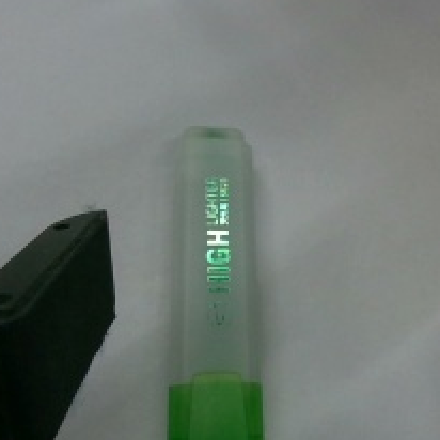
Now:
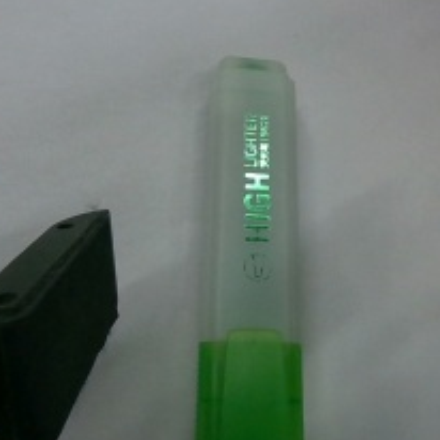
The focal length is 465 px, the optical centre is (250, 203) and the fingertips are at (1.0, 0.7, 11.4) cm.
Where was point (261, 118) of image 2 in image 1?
[221, 180]
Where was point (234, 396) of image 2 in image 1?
[198, 436]
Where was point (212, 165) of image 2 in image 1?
[179, 224]
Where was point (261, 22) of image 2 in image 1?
[223, 93]
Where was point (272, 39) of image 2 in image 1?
[230, 111]
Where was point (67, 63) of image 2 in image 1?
[48, 136]
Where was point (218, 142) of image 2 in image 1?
[184, 203]
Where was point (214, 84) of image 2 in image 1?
[181, 150]
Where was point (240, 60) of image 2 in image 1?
[202, 130]
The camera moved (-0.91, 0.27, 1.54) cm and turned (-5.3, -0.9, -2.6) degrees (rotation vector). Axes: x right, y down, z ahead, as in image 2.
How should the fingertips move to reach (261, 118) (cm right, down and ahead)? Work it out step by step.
In image 1: (221, 180)
Lens distortion: small
Corrected for the turn = (221, 180) rotated by (5.3, 0.9, 2.6) degrees = (230, 135)
Parallax in x = 230 - 261 = -31 px
Pixels from centre = 230 - 250 = -20 px
Depth = (focal length * move right - pixels from centre * move ahead) / parallax = (465 * (-0.91) - (-20) * 1.54) / (-31) = (-423.15 - (-30.8)) / (-31) = -392.35 / (-31) = 12.7 cm
Right of the camera = (x - centre x) * depth / focal length = (261 - 250) * 12.7 / 465 = 0.3 cm
Down from the camera = (y - centre y) * depth / focal length = (118 - 203) * 12.7 / 465 = -2.3 cm
From the fingertips = (right, down, depth) - fingertips = (0.3, -2.3, 12.7) - (1.0, 0.7, 11.4) = (-0.7, -3.0, 1.3) cm
Between the fingers? no
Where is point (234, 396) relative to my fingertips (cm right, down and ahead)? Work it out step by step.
In image 1: (198, 436)
Lens distortion: small
Corrected for the turn = (198, 436) rotated by (5.3, 0.9, 2.6) degrees = (198, 382)
Parallax in x = 198 - 234 = -36 px
Pixels from centre = 198 - 250 = -52 px
Depth = (focal length * move right - pixels from centre * move ahead) / parallax = (465 * (-0.91) - (-52) * 1.54) / (-36) = (-423.15 - (-80.08)) / (-36) = -343.07 / (-36) = 9.5 cm
Right of the camera = (x - centre x) * depth / focal length = (234 - 250) * 9.5 / 465 = -0.3 cm
Down from the camera = (y - centre y) * depth / focal length = (396 - 203) * 9.5 / 465 = 3.9 cm
From the fingertips = (right, down, depth) - fingertips = (-0.3, 3.9, 9.5) - (1.0, 0.7, 11.4) = (-1.3, 3.2, -1.9) cm
Between the fingers? no
